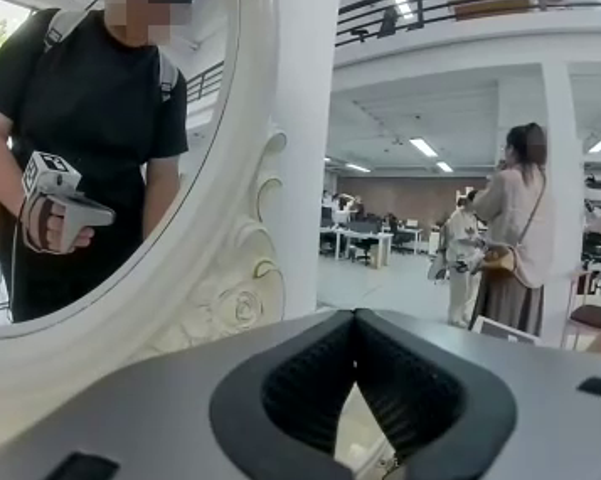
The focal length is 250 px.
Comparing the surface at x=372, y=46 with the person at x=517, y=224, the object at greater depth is the surface at x=372, y=46.
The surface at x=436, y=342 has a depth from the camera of 7.5 cm.
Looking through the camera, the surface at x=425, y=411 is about 6.8 cm away.
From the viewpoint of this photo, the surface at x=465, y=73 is 173.5 cm away.
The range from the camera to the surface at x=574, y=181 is 118.0 cm.
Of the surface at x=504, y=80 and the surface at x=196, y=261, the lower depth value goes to the surface at x=196, y=261.
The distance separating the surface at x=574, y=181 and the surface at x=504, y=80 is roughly 125.5 cm.
